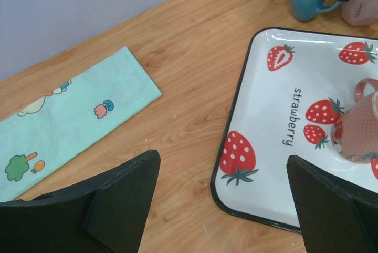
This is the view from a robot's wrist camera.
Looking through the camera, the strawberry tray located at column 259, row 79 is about four hundred seventeen millimetres away.
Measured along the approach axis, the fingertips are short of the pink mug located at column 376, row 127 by ninety-three millimetres.
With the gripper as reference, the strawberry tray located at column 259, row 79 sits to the right.
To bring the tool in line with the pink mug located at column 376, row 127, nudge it right.
